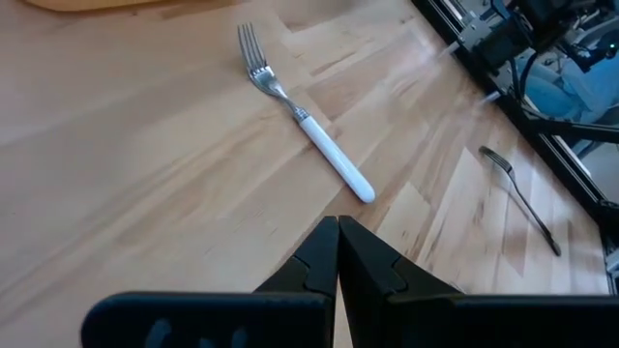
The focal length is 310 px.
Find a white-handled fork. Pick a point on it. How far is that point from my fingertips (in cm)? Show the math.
Where the fingertips would meet: pixel (340, 231), depth: about 11.0 cm
White-handled fork: pixel (309, 130), depth: about 25.0 cm
Forward = object depth - fingertip depth = 25.0 - 11.0 = 14.0 cm
Right of the fingertips: about -1.1 cm
Down from the fingertips: about -5.6 cm
Straight-line distance = sqrt(forward^2 + right^2 + down^2) = sqrt(14.0^2 + (-1.1)^2 + (-5.6)^2) = 15.1 cm
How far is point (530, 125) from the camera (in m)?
0.534
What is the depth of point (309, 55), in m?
0.302
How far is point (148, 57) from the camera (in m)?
0.204
